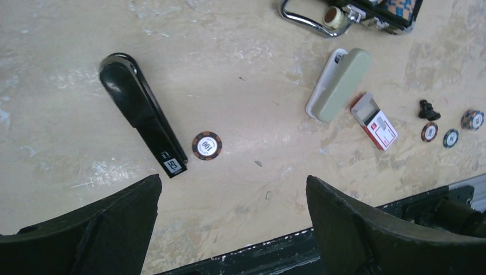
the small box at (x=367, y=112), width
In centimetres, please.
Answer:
4.2
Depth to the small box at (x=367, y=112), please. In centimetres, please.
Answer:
39.4
